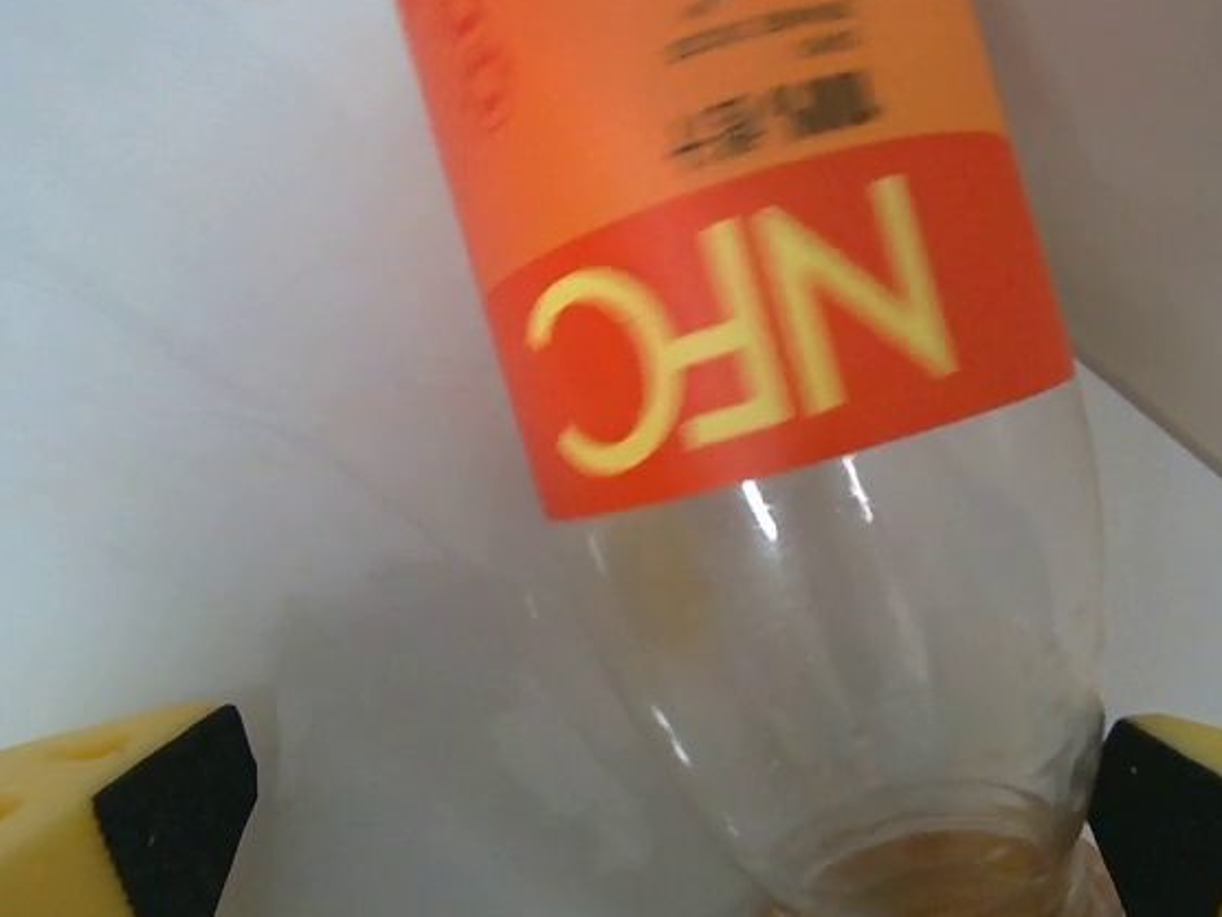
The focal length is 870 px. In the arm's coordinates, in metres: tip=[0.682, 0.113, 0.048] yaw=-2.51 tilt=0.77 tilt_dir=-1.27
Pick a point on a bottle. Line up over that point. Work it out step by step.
Bottle: at (719, 128)
Going straight down, the gripper lands at: (622, 736)
Gap right in the image: about -0.005 m (as if seen from straight overhead; perspective puts the point's pixel right of the landing spot)
Gap up in the image: about 0.057 m
Image right, in the arm's axes = (cos(yaw), sin(yaw)) = (cos(-2.51), sin(-2.51)) = (-0.807, -0.590)
Image up, in the arm's axes = (-sin(yaw), cos(yaw)) = (0.590, -0.807)
Move = gap right * image right + gap up * image up = -0.005 * (-0.807, -0.590) + 0.057 * (0.590, -0.807) = (0.038, -0.043) m
Target = tip + move = (0.682, 0.113) + (0.038, -0.043) = (0.720, 0.070) m
Length of the move = sqrt(0.038^2 + (-0.043)^2) = 0.057 m
Already lined up (within 0.02 m)? 0.057 >= 0.02, so no
